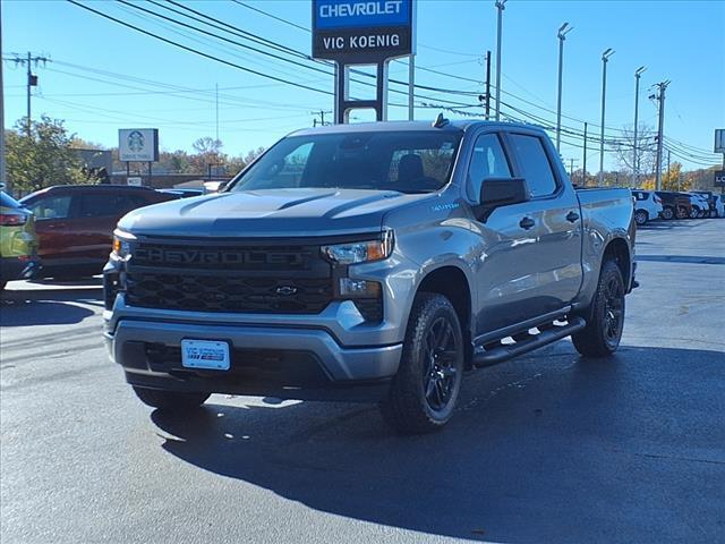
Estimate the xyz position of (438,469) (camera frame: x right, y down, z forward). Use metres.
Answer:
(0.44, 1.13, 4.90)

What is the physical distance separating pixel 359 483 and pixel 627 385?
322cm

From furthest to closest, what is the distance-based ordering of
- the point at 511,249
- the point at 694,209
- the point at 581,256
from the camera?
the point at 694,209 → the point at 581,256 → the point at 511,249

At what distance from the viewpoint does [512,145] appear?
6.94m

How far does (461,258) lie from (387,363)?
107cm

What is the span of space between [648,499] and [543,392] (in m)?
2.40

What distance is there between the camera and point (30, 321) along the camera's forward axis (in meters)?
10.8

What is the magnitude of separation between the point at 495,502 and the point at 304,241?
67.9 inches

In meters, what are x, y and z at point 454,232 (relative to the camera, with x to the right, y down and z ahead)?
(0.60, -0.25, 5.57)

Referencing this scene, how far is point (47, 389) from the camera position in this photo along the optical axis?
275 inches

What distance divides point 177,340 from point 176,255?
50cm

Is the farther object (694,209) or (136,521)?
(694,209)

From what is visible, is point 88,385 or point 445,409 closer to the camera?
point 445,409

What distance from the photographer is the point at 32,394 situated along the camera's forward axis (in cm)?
680

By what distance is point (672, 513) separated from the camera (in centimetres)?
426

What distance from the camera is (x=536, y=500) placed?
4430mm

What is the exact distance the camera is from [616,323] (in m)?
8.56

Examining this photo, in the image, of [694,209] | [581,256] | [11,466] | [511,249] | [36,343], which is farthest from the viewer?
[694,209]

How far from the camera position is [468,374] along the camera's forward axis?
7539mm

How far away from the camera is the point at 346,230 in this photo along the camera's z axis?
4793mm

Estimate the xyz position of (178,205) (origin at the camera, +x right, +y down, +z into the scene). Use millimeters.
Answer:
(-1175, -423, 5469)

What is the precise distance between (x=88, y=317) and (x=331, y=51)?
12903mm
